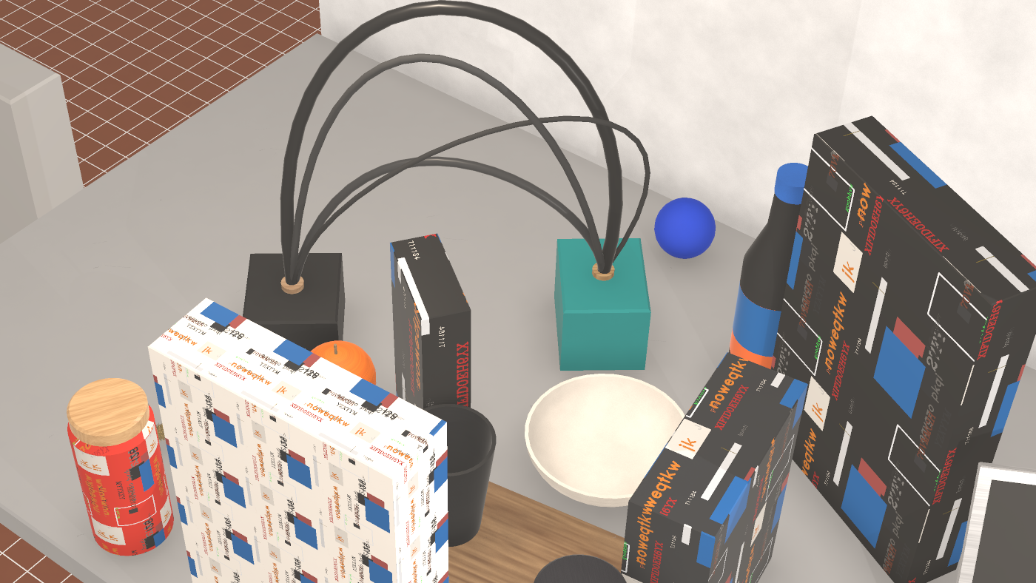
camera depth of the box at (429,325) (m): 1.2
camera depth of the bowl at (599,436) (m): 1.3
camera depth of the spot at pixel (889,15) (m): 1.3
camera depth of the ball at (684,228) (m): 1.5
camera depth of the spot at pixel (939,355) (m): 1.1
